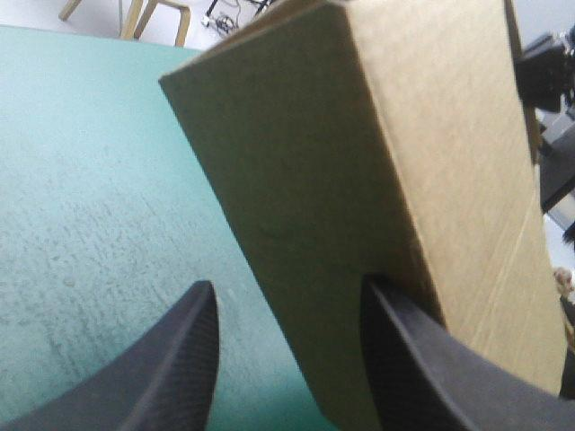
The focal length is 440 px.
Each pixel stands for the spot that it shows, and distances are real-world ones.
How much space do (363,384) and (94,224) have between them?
1.103 feet

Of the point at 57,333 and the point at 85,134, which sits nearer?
the point at 57,333

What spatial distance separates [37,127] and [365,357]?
453mm

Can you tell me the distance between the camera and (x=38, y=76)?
20.17 inches

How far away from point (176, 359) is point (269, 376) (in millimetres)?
367

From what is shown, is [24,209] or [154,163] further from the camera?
[154,163]

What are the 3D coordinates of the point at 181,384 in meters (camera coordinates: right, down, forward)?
(-0.019, 0.036, 0.084)

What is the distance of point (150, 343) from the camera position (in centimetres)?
8.6

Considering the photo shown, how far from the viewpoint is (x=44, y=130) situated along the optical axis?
462 mm

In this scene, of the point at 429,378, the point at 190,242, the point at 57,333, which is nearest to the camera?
the point at 429,378

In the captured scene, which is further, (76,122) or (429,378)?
(76,122)

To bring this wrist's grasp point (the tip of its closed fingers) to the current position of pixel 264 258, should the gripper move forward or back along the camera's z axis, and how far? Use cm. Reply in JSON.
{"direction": "forward", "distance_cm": 3.1}

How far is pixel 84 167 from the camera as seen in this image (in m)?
0.46

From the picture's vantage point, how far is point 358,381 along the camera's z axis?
0.15 metres

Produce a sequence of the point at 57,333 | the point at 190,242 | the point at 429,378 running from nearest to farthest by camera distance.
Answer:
the point at 429,378 < the point at 57,333 < the point at 190,242

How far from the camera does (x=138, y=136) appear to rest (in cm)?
55.1

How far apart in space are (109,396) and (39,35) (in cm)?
62.1

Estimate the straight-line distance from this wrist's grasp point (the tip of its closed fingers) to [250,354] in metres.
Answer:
0.33

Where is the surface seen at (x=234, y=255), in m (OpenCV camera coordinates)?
(-0.056, 0.071, 0.504)

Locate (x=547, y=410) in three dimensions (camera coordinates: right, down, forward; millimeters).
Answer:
(35, 29, 60)

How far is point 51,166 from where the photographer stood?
0.44m

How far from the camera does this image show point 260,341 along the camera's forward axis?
44.1cm

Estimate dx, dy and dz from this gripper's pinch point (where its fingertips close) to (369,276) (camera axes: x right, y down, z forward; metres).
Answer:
(0.021, -0.010, -0.004)

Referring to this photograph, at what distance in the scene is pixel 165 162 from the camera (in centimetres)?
54.6

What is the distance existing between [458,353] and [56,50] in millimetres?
623

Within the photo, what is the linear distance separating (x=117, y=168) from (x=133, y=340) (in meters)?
0.20

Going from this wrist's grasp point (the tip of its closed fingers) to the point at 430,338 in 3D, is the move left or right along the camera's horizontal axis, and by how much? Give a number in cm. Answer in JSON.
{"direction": "right", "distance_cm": 2.6}
